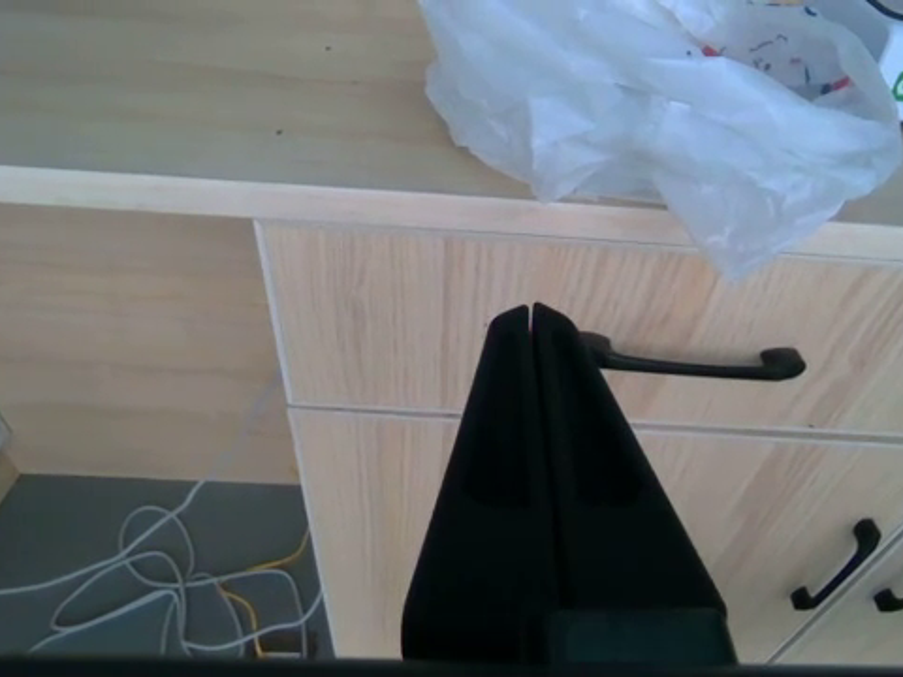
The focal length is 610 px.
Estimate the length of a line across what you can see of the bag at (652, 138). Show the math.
Actual span ≈ 18.0 cm
Edge pixels: (454, 138), (900, 138)
Span in the image = 900 - 454 = 446 px
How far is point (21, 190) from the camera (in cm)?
24.5
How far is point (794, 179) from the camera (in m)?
0.190
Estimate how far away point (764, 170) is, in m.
0.189
